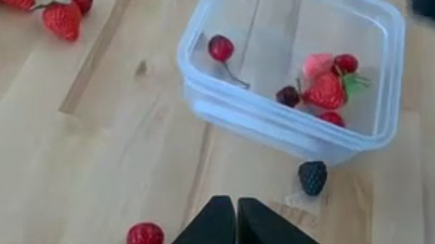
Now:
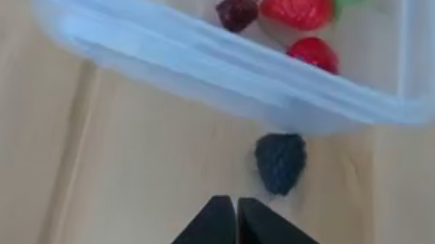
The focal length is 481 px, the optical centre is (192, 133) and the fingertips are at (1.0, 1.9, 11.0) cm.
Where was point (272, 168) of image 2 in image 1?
[307, 179]
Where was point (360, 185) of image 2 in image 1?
[364, 197]
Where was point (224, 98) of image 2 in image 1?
[281, 144]
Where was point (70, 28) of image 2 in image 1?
[197, 107]
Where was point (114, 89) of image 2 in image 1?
[222, 137]
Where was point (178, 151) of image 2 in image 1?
[255, 170]
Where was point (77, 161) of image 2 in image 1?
[203, 172]
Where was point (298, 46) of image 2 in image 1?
[323, 115]
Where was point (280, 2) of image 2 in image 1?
[314, 93]
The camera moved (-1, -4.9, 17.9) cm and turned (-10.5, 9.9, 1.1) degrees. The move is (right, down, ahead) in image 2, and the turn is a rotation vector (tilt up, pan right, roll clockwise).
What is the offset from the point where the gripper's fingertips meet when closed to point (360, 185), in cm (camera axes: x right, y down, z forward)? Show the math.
Match in image 1: (364, 197)
Lens distortion: small
With the camera's turn undone = (364, 197) rotated by (10.5, -9.9, -1.1) degrees = (274, 105)
Shift in x = 274 - 360 = -86 px
Pixels from centre = 274 - 192 = 82 px
Depth = (focal length * move right - pixels from centre * move ahead) / shift = (481 * (-1) - 82 * 17.9) / (-86) = (-481 - 1467.8) / (-86) = -1948.8 / (-86) = 22.7 cm
Right of the camera = (x - centre x) * depth / focal length = (360 - 192) * 22.7 / 481 = 7.9 cm
Down from the camera = (y - centre y) * depth / focal length = (185 - 133) * 22.7 / 481 = 2.5 cm
From the fingertips = (right, down, depth) - fingertips = (7.9, 2.5, 22.7) - (1.0, 1.9, 11.0) = (6.9, 0.6, 11.7) cm
Between the fingers? no
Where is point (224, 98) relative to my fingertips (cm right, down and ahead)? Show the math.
Match in image 1: (281, 144)
Lens distortion: small
With the camera's turn undone = (281, 144) rotated by (10.5, -9.9, -1.1) degrees = (197, 55)
Shift in y = 55 - 98 = -43 px
Pixels from centre = 55 - 133 = -78 px
Depth = (focal length * move down - pixels from centre * move ahead) / shift = (481 * (-4.9) - (-78) * 17.9) / (-43) = (-2356.9 - (-1396.2)) / (-43) = -960.7 / (-43) = 22.3 cm
Right of the camera = (x - centre x) * depth / focal length = (224 - 192) * 22.3 / 481 = 1.5 cm
Down from the camera = (y - centre y) * depth / focal length = (98 - 133) * 22.3 / 481 = -1.6 cm
From the fingertips = (right, down, depth) - fingertips = (1.5, -1.6, 22.3) - (1.0, 1.9, 11.0) = (0.5, -3.5, 11.3) cm
Between the fingers? no
